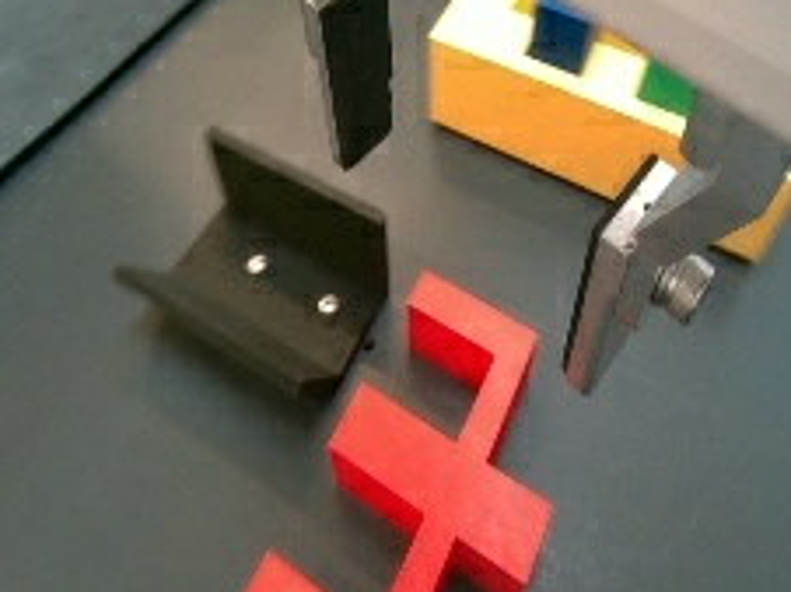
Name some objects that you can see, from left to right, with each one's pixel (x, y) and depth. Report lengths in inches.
- black angled bracket: [288, 281]; 12.7 in
- green block: [659, 85]; 12.6 in

